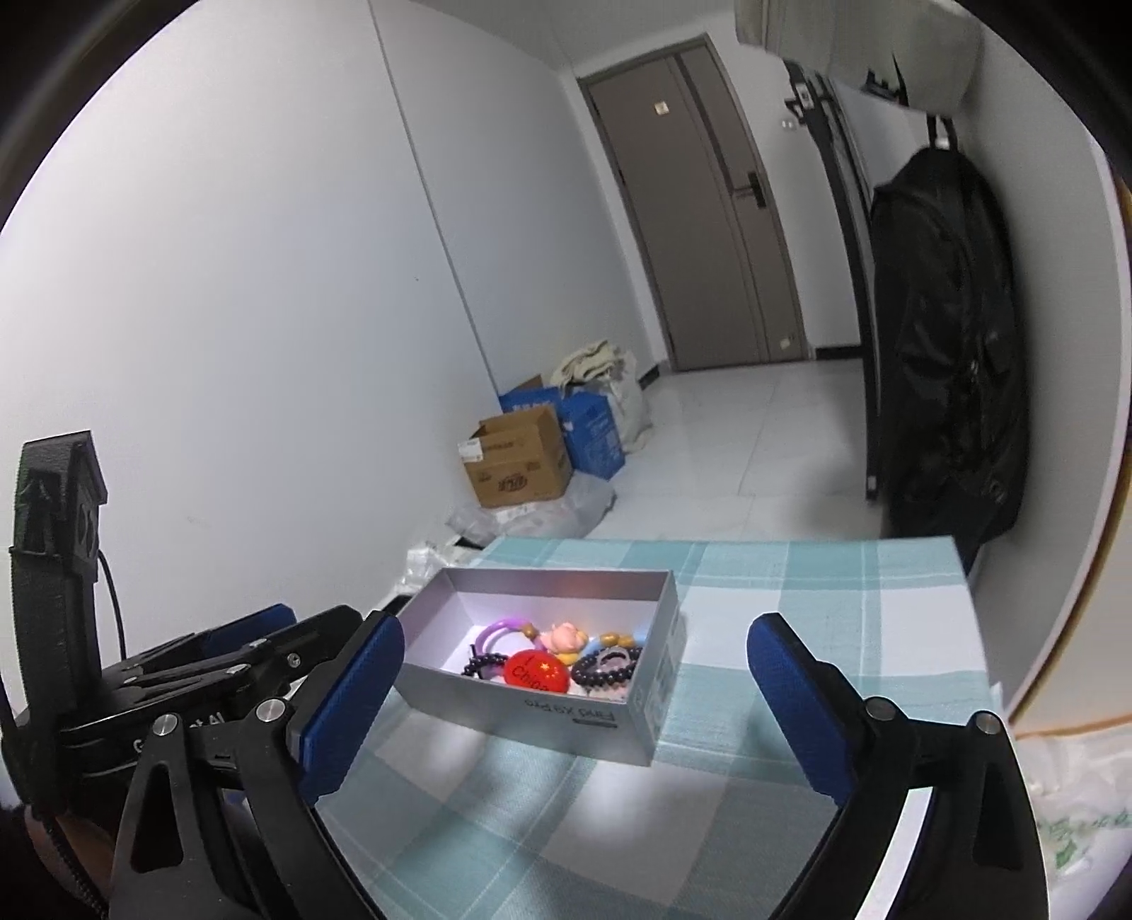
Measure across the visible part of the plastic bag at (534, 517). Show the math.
Actual size ~ 45.7 cm
Edge pixels: (465, 538), (615, 494)
Size in the image = sqrt((615 - 465)**2 + (538 - 494)**2) = 156 px
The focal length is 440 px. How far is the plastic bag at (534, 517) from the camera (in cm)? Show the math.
Distance from the camera = focal length * actual size / size in the image = 440 * 45.7 / 156 = 128.9 cm
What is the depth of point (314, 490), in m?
0.904
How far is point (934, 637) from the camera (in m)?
0.185
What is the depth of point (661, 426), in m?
1.819
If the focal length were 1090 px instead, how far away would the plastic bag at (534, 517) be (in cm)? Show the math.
Distance from the camera = focal length * actual size / size in the image = 1090 * 45.7 / 156 = 319.3 cm
